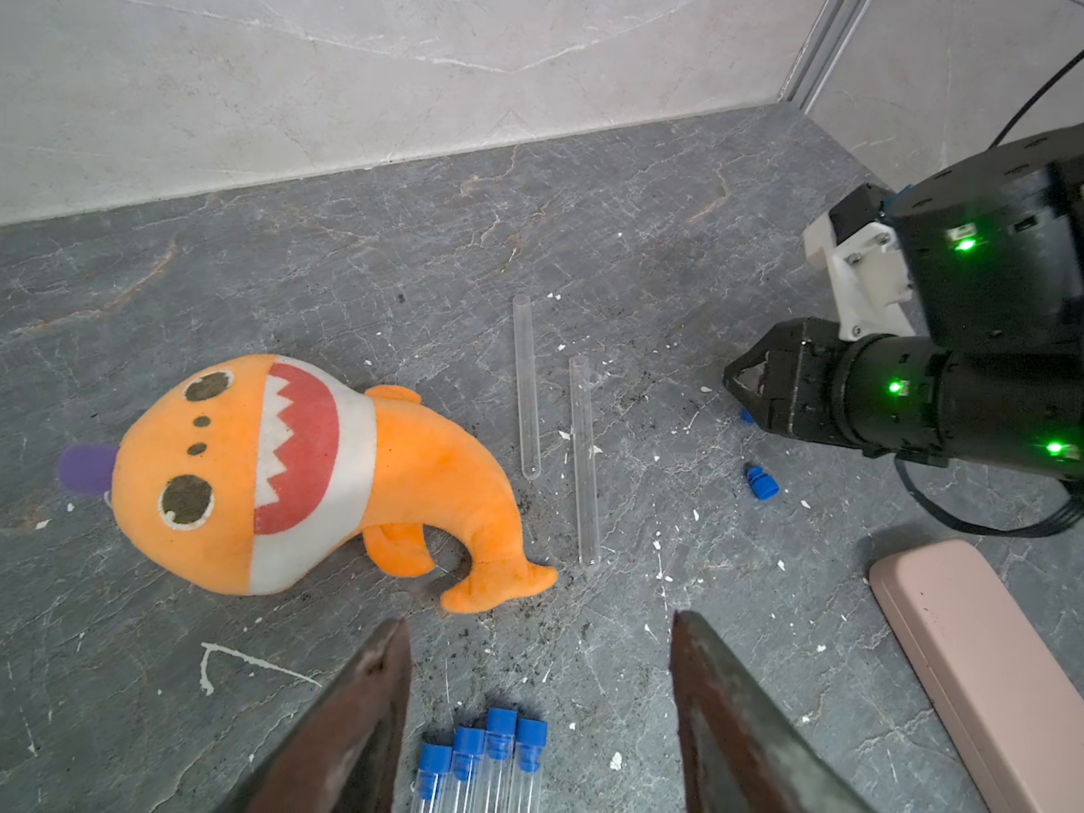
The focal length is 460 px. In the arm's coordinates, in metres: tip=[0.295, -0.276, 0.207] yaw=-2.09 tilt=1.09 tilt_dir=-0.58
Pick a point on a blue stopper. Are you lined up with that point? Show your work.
Blue stopper: at (501, 725)
Going straight down, the gripper lands at: (500, 698)
Gap right in the image: about 0.001 m
Gap up in the image: about -0.012 m
Image right, in the arm's axes = (cos(yaw), sin(yaw)) = (cos(-2.09), sin(-2.09)) = (-0.496, -0.868)
Image up, in the arm's axes = (-sin(yaw), cos(yaw)) = (0.868, -0.496)
Move = gap right * image right + gap up * image up = 0.001 * (-0.496, -0.868) + (-0.012) * (0.868, -0.496) = (-0.011, 0.005) m
Goal = tip + move = (0.295, -0.276) + (-0.011, 0.005) = (0.284, -0.271) m
Length of the move = sqrt((-0.011)^2 + 0.005^2) = 0.012 m
Lined up (within 0.02 m)? 0.012 < 0.02, so yes
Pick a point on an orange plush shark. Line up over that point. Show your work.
Orange plush shark: at (285, 477)
Going straight down, the gripper lands at: (500, 698)
Gap right in the image: about -0.111 m
Gap up in the image: about 0.081 m
Image right, in the arm's axes = (cos(yaw), sin(yaw)) = (cos(-2.09), sin(-2.09)) = (-0.496, -0.868)
Image up, in the arm's axes = (-sin(yaw), cos(yaw)) = (0.868, -0.496)
Move = gap right * image right + gap up * image up = -0.111 * (-0.496, -0.868) + 0.081 * (0.868, -0.496) = (0.125, 0.056) m
Goal = tip + move = (0.295, -0.276) + (0.125, 0.056) = (0.420, -0.220) m
Length of the move = sqrt(0.125^2 + 0.056^2) = 0.137 m
Lined up to begin with (within 0.02 m)? 0.137 >= 0.02, so no
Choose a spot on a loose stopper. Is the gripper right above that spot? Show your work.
Loose stopper: at (761, 482)
Going straight down, the gripper lands at: (500, 698)
Gap right in the image: about 0.180 m
Gap up in the image: about 0.121 m
Image right, in the arm's axes = (cos(yaw), sin(yaw)) = (cos(-2.09), sin(-2.09)) = (-0.496, -0.868)
Image up, in the arm's axes = (-sin(yaw), cos(yaw)) = (0.868, -0.496)
Move = gap right * image right + gap up * image up = 0.180 * (-0.496, -0.868) + 0.121 * (0.868, -0.496) = (0.016, -0.216) m
Goal = tip + move = (0.295, -0.276) + (0.016, -0.216) = (0.311, -0.492) m
Length of the move = sqrt(0.016^2 + (-0.216)^2) = 0.217 m
Lined up (within 0.02 m)? 0.217 >= 0.02, so no
